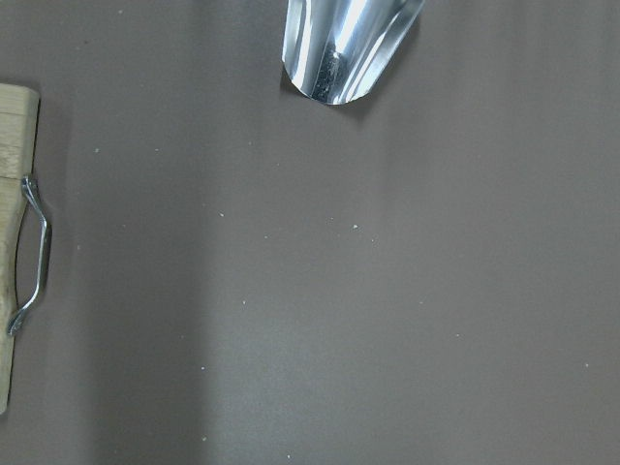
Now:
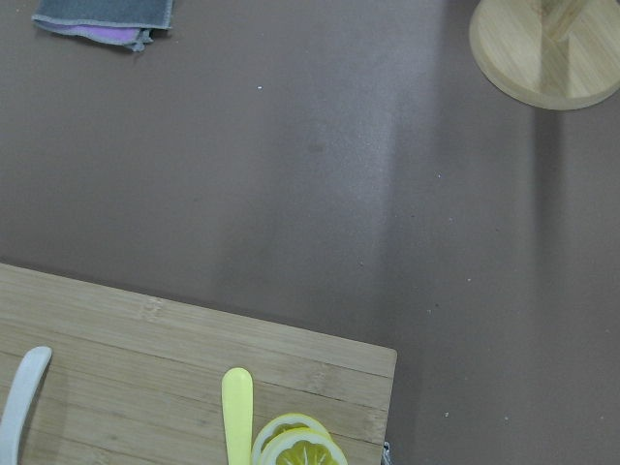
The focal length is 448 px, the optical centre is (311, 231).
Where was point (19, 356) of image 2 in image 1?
out of view
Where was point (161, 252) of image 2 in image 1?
out of view
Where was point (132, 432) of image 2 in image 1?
out of view
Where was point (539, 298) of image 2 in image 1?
[194, 29]
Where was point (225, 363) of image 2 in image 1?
out of view
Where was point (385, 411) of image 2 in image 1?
[19, 147]
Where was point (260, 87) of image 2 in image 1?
out of view
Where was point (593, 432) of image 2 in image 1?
[239, 156]
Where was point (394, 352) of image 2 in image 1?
[28, 89]
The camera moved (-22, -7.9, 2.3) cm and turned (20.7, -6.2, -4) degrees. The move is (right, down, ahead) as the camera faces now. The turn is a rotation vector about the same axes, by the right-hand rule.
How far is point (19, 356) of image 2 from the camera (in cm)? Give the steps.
Same point in image 1: out of view, so can't triangulate
Depth by eye ≈ 33.0 cm
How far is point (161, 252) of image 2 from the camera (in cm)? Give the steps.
Same point in image 1: out of view, so can't triangulate
Depth by eye ≈ 37.0 cm
